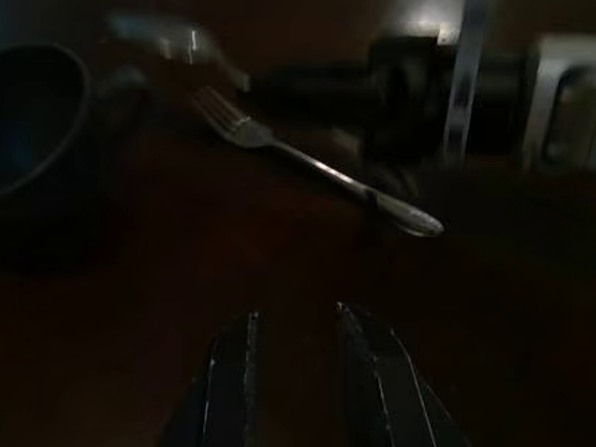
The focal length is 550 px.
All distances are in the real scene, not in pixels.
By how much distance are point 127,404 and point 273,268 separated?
95 mm

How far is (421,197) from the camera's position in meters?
0.312

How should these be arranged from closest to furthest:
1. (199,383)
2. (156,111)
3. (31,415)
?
(199,383)
(31,415)
(156,111)

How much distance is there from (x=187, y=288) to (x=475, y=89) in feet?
0.528

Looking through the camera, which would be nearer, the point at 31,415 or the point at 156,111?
the point at 31,415

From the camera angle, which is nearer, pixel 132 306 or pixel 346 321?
pixel 346 321

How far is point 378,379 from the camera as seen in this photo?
0.270 feet

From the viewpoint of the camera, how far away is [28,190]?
23.6 cm

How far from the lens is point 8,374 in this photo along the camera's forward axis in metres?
0.232

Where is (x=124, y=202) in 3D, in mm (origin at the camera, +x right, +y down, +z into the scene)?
(-96, -11, 297)

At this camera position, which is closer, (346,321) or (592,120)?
(346,321)

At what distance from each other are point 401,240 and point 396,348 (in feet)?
0.673

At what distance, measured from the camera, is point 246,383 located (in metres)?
0.083

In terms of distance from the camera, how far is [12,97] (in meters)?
0.288

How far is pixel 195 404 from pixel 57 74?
252 mm

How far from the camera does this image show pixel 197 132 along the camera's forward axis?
1.097 feet

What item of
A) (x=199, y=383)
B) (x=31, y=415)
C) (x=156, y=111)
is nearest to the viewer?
(x=199, y=383)

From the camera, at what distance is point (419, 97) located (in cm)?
25.8

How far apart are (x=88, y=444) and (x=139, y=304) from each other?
2.65 inches

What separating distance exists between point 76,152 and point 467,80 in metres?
0.179

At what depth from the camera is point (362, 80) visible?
26.4 centimetres

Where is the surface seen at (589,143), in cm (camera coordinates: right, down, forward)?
(12.7, -3.5, 25.5)

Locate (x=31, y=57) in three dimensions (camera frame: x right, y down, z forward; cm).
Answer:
(-13.9, -8.7, 28.0)
